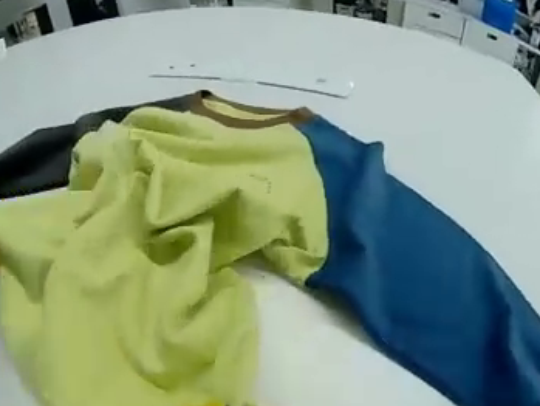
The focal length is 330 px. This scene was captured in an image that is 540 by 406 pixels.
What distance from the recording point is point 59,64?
2.040ft

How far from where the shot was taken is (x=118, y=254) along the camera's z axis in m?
0.161

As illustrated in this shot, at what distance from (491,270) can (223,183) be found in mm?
205

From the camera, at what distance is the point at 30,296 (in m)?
0.144

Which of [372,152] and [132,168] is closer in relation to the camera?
[132,168]

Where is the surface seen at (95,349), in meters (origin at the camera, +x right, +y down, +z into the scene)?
(-0.082, 0.068, 0.126)

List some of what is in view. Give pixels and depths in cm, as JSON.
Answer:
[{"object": "blue sleeve", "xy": [430, 306], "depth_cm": 18.5}]

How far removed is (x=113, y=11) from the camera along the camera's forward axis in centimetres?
196.9

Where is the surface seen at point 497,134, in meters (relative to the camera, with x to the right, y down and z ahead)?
(0.321, -0.109, 0.372)

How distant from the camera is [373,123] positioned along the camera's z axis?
1.151ft

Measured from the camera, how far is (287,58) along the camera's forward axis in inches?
19.75

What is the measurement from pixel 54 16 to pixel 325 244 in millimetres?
3157

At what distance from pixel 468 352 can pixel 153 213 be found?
209mm

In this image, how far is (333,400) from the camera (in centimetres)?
14.6

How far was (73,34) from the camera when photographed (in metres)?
0.914

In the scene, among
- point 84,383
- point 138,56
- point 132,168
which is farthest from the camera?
point 138,56

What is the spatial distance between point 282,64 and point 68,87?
373mm

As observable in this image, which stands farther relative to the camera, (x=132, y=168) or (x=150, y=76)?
(x=150, y=76)
